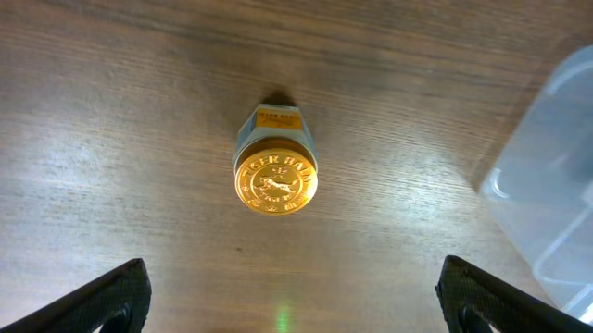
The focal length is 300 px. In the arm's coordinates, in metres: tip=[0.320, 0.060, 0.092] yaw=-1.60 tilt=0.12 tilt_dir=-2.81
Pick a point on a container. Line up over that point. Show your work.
Container: at (274, 158)
Spot straight below the gripper: (291, 181)
Offset right in the image: about -0.006 m
Offset up in the image: about 0.012 m
Image right, in the arm's axes = (cos(yaw), sin(yaw)) = (cos(-1.60), sin(-1.60)) = (-0.029, -1.000)
Image up, in the arm's axes = (-sin(yaw), cos(yaw)) = (1.000, -0.029)
Move = offset right * image right + offset up * image up = -0.006 * (-0.029, -1.000) + 0.012 * (1.000, -0.029) = (0.012, 0.006) m
Goal = tip + move = (0.320, 0.060) + (0.012, 0.006) = (0.332, 0.066) m
Length of the move = sqrt(0.012^2 + 0.006^2) = 0.013 m
Lined up already (within 0.02 m)? 0.013 < 0.02, so yes
